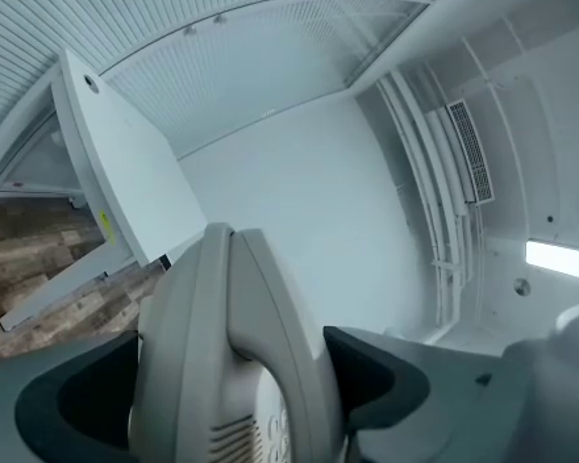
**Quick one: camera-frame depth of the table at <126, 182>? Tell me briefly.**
0.339 metres.

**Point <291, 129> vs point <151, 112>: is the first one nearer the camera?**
nope

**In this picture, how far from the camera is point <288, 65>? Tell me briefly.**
I'd estimate 0.966 metres.

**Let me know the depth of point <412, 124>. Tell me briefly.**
Roughly 1.800 metres from the viewpoint.

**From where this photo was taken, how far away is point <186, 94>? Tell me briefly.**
Point <186, 94> sits about 0.734 metres away.

